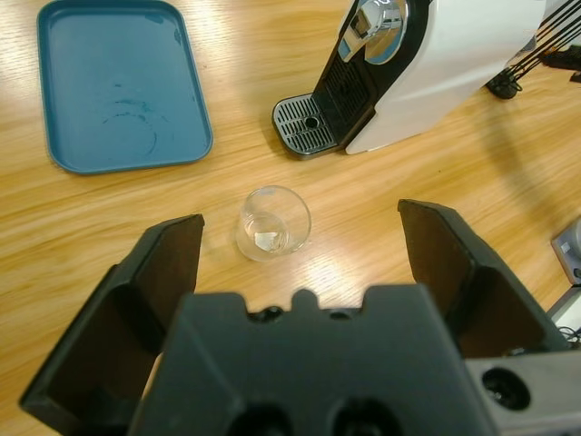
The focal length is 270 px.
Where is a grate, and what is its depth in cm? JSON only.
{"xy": [301, 124], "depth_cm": 36.6}
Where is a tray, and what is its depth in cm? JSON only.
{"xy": [123, 99], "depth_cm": 32.2}
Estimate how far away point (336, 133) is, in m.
0.371
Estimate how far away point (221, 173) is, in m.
0.343
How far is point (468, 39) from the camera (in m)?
0.241
